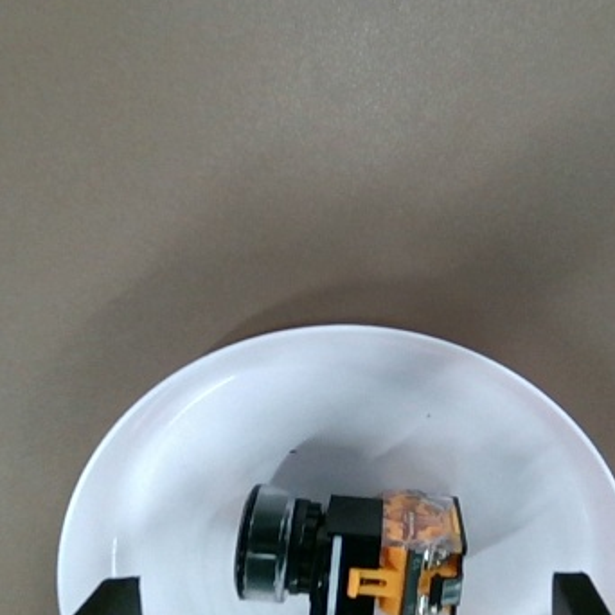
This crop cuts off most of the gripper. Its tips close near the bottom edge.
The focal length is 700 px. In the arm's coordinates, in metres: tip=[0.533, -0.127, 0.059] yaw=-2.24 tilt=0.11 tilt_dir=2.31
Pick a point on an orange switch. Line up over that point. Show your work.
Orange switch: pixel (351, 554)
Going straight down, the gripper lands at: (361, 465)
Gap right in the picture ≈ -0.002 m
Gap up in the picture ≈ -0.014 m
Picture right, in the arm's axes = (cos(yaw), sin(yaw)) = (cos(-2.24), sin(-2.24)) = (-0.620, -0.784)
Picture up, in the arm's axes = (-sin(yaw), cos(yaw)) = (0.784, -0.620)
Move = gap right · picture right + gap up · picture up = -0.002 · (-0.620, -0.784) + (-0.014) · (0.784, -0.620) = (-0.010, 0.010) m
Target = tip + move = (0.533, -0.127) + (-0.010, 0.010) = (0.523, -0.117) m
Distance to move = √((-0.010)² + 0.010²) = 0.014 m
Lined up before the move (within 0.02 m)? 0.014 < 0.02, so yes
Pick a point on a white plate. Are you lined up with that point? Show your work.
White plate: pixel (351, 410)
Going straight down, the gripper lands at: (361, 465)
Gap right in the picture ≈ -0.003 m
Gap up in the picture ≈ 0.021 m
Picture right, in the arm's axes = (cos(yaw), sin(yaw)) = (cos(-2.24), sin(-2.24)) = (-0.620, -0.784)
Picture up, in the arm's axes = (-sin(yaw), cos(yaw)) = (0.784, -0.620)
Move = gap right · picture right + gap up · picture up = -0.003 · (-0.620, -0.784) + 0.021 · (0.784, -0.620) = (0.018, -0.011) m
Target = tip + move = (0.533, -0.127) + (0.018, -0.011) = (0.551, -0.138) m
Distance to move = √(0.018² + (-0.011)²) = 0.021 m
Lined up (within 0.02 m)? 0.021 ≥ 0.02, so no
